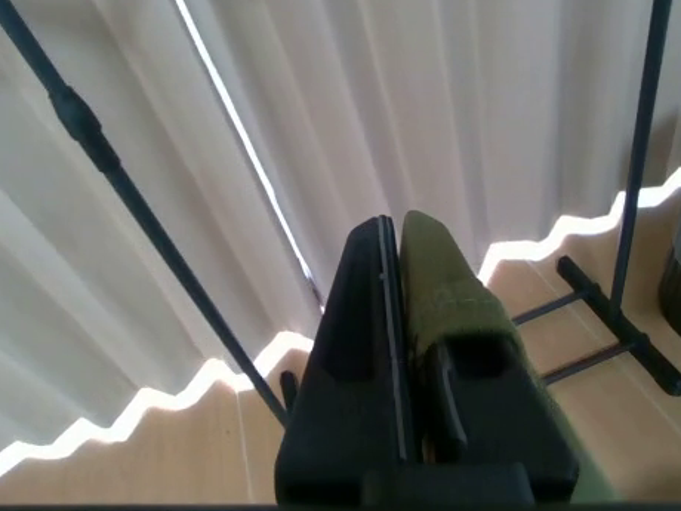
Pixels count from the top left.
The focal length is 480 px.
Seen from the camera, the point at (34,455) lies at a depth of 124cm.
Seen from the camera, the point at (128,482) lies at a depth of 112cm.
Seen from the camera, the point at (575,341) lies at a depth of 103cm.
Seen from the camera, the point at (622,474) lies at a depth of 83cm.
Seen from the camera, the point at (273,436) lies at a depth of 110cm.
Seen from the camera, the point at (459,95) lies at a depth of 89cm.
